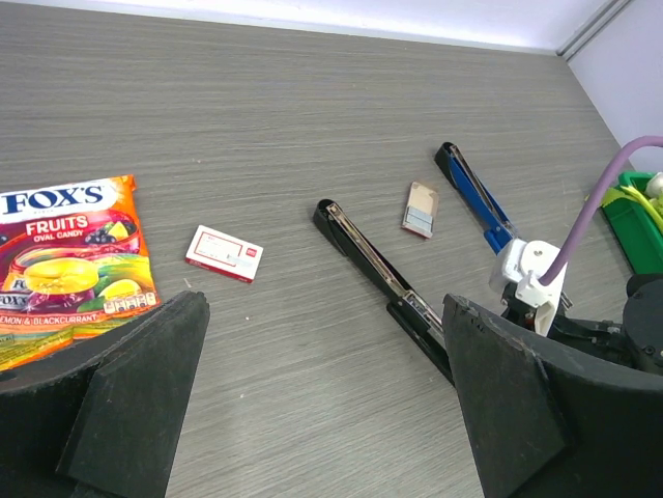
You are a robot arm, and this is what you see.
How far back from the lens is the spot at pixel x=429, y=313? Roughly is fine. I'd estimate 17 in.
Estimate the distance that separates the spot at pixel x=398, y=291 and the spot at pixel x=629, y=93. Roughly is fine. About 30 in, straight-line.
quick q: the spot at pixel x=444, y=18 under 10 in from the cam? No.
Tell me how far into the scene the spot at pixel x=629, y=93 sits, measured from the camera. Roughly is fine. It's roughly 32 in from the lens.
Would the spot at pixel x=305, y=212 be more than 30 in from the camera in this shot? No.
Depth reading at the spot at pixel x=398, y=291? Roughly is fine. About 18 in.
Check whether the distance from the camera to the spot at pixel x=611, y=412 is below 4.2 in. Yes.
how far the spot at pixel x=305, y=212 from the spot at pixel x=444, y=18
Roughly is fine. Estimated: 20 in.
